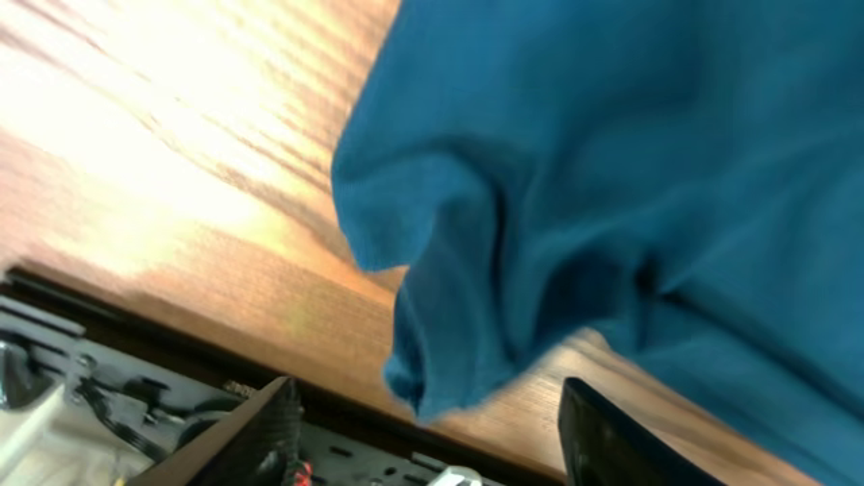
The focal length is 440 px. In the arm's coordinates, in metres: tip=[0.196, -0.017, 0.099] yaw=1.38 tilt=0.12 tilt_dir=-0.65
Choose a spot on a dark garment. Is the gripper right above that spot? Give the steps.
Dark garment: pixel (598, 164)
Spot straight below the gripper: (445, 185)
Offset right in the image ≈ 0.064 m
Offset up in the image ≈ 0.010 m
Image right, in the arm's axes = (cos(yaw), sin(yaw)) = (cos(1.38), sin(1.38)) = (0.190, 0.982)
Image up, in the arm's axes = (-sin(yaw), cos(yaw)) = (-0.982, 0.190)
Move = offset right · image right + offset up · image up = 0.064 · (0.190, 0.982) + 0.010 · (-0.982, 0.190) = (0.002, 0.065) m
New position = tip + move = (0.196, -0.017) + (0.002, 0.065) = (0.198, 0.048) m
Distance to move = √(0.002² + 0.065²) = 0.065 m
Lined up (within 0.02 m)? 0.065 ≥ 0.02, so no
